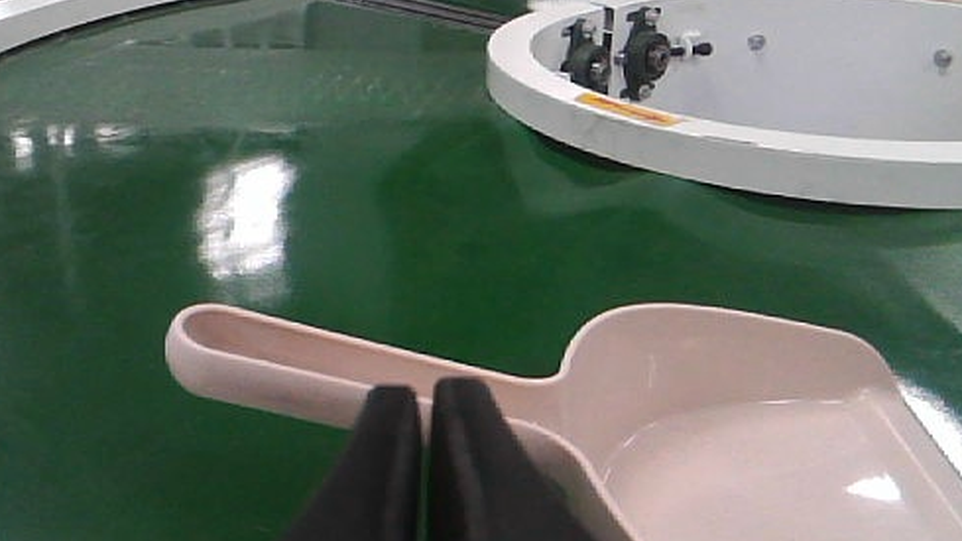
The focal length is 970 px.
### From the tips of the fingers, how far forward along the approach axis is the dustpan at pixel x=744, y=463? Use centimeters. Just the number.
21

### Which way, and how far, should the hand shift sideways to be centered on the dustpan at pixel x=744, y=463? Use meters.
0.13 right

